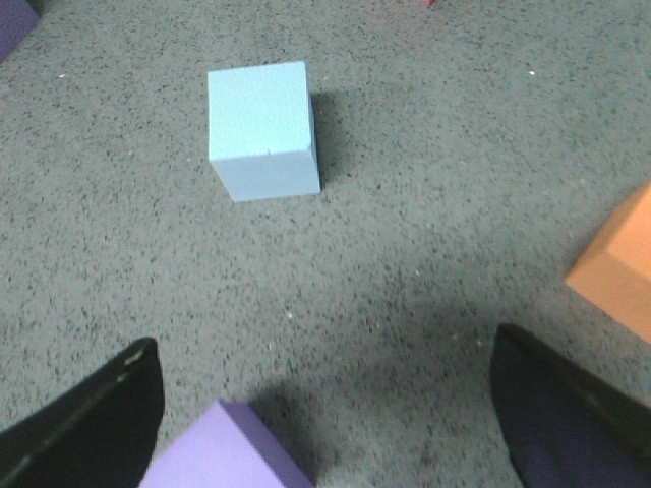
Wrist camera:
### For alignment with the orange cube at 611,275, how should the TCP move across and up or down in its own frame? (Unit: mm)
right: 144 millimeters, down: 40 millimeters

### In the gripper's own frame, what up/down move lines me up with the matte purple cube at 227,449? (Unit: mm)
down: 102 millimeters

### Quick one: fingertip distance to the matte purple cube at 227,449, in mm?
139 millimeters

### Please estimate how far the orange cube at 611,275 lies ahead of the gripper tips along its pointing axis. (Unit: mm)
137 millimeters

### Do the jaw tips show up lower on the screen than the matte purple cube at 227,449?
no

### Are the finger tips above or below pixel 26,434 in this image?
above

